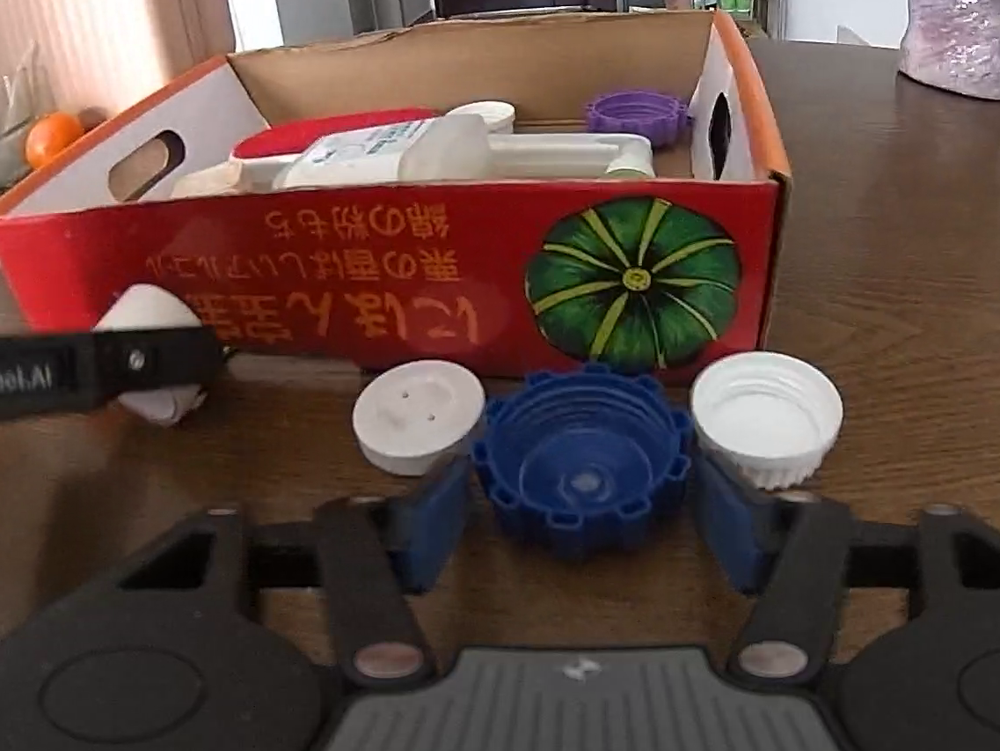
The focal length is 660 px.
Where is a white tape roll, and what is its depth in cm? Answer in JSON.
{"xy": [144, 307], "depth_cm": 18.0}
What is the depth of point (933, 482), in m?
0.161
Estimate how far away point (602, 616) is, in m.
0.140
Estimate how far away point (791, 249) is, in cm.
26.0
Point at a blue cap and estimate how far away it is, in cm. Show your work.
Pixel: (580, 458)
Edges: (571, 373), (599, 549)
Size in the image = sqrt((599 - 571)**2 + (549 - 373)**2) = 178 px
True size ~ 4.2 cm
Depth = focal length * true size / size in the image = 660 * 4.2 / 178 = 15.6 cm
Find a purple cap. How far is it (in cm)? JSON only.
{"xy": [658, 116], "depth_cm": 32.8}
